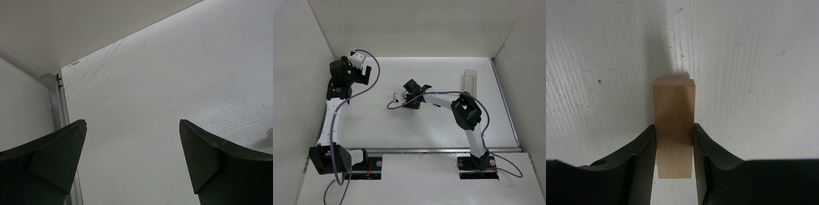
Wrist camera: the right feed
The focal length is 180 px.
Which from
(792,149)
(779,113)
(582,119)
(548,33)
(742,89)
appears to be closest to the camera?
(548,33)

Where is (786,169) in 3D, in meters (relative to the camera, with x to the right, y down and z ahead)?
(0.019, 0.012, 0.032)

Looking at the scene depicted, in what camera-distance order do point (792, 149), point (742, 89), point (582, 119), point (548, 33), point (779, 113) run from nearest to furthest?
1. point (548, 33)
2. point (582, 119)
3. point (742, 89)
4. point (779, 113)
5. point (792, 149)

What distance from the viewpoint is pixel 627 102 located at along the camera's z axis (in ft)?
0.445

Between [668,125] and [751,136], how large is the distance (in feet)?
0.320

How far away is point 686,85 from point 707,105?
4.2cm

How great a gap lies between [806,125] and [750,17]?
0.139 meters

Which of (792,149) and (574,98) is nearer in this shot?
(574,98)

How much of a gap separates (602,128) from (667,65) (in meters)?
0.071

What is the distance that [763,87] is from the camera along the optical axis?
15.9cm

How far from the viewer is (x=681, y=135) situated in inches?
5.27

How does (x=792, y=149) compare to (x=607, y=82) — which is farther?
(x=792, y=149)

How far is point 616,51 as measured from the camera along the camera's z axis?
118mm

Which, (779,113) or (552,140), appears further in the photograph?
(779,113)

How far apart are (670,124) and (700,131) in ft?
0.074

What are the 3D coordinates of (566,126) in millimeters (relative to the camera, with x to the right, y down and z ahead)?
(-87, 18, 132)

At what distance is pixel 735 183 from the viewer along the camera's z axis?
40 mm

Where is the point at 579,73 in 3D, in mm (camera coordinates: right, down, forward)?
(-69, -20, 119)

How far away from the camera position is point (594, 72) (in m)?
0.121

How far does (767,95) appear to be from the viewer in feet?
0.538

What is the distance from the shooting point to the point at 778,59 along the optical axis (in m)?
0.150

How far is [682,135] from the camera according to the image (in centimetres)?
13.4

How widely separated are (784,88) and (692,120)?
0.322ft
